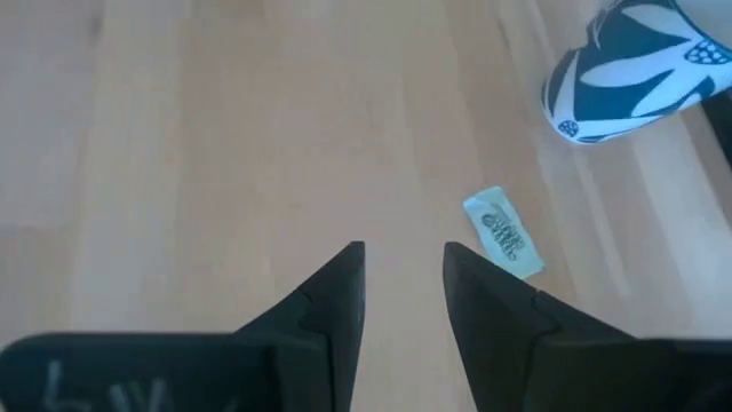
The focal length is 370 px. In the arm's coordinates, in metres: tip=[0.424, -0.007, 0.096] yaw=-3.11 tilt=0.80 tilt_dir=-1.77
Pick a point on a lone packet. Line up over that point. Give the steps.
Lone packet: pixel (503, 231)
Where the gripper would land: (340, 313)
Gap right in the image ~ 0.105 m
Gap up in the image ~ 0.054 m
Image right, in the arm's axes = (cos(yaw), sin(yaw)) = (cos(-3.11), sin(-3.11)) = (-1.000, -0.032)
Image up, in the arm's axes = (-sin(yaw), cos(yaw)) = (0.032, -1.000)
Move = gap right * image right + gap up * image up = 0.105 * (-1.000, -0.032) + 0.054 * (0.032, -1.000) = (-0.103, -0.057) m
Target = tip + move = (0.424, -0.007) + (-0.103, -0.057) = (0.321, -0.064) m
Distance to move = sqrt((-0.103)**2 + (-0.057)**2) = 0.118 m
Lined up to begin with (within 0.02 m)? 0.118 >= 0.02, so no
